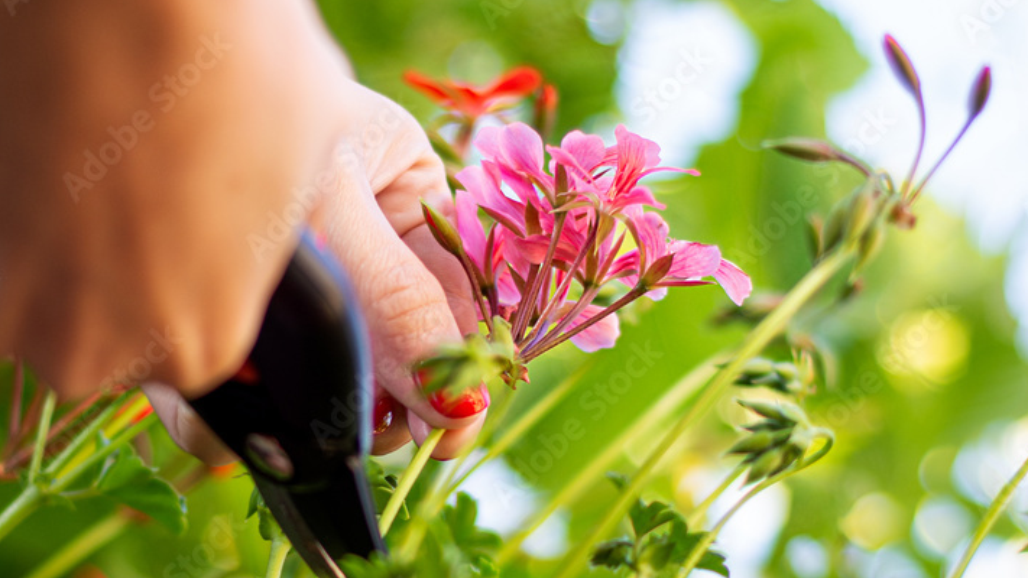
width (the pink flower near [570, 236]): 7.2 centimetres.
the pruning shears depth: 34.5 centimetres.
